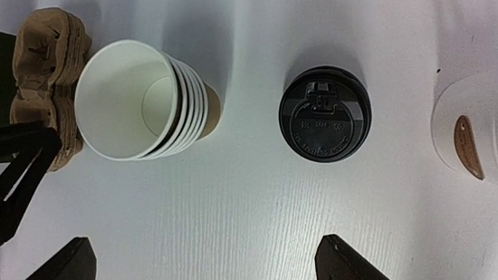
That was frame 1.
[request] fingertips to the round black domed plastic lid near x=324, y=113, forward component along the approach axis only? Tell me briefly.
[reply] About 17.3 cm, forward only.
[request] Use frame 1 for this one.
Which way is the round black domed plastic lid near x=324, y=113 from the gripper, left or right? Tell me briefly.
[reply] Right.
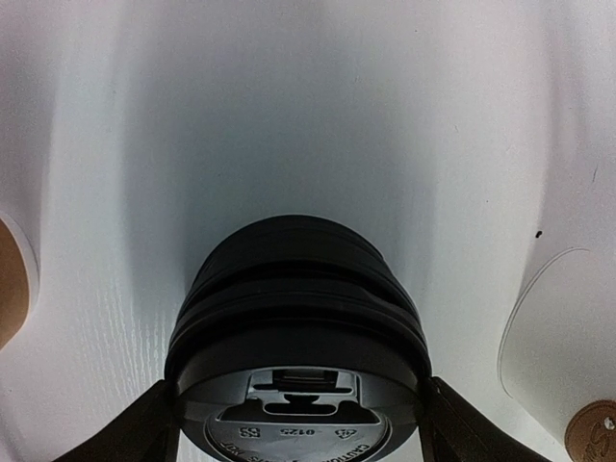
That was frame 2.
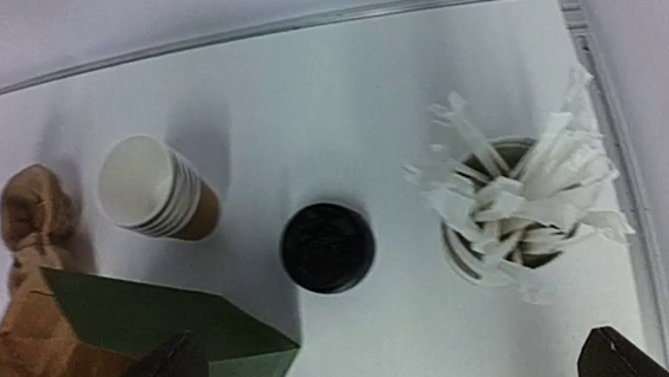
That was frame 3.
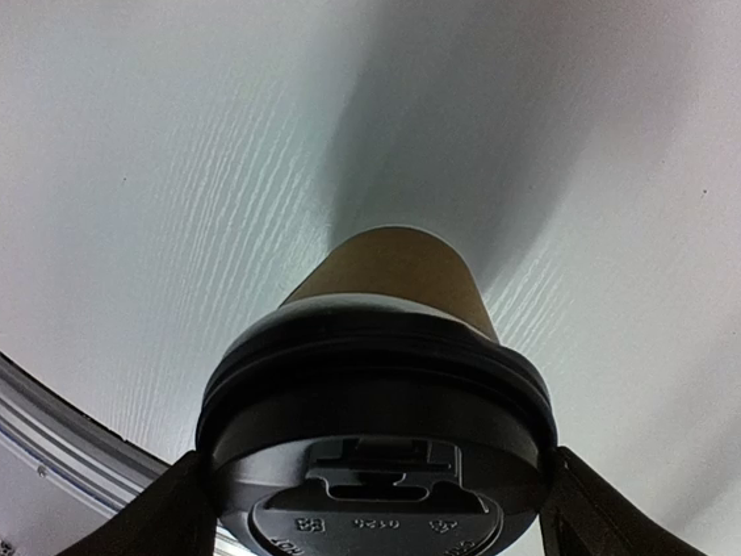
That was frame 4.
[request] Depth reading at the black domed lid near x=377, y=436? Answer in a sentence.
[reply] The camera is 7.1 cm from the black domed lid near x=377, y=436.
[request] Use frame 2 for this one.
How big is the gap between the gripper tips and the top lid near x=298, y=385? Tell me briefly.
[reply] My estimate: 2.3 cm.
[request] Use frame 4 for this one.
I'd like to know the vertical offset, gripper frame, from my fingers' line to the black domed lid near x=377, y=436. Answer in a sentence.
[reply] I'd say 2.9 cm up.
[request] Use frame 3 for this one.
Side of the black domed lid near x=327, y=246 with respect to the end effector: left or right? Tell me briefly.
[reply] Should be left.
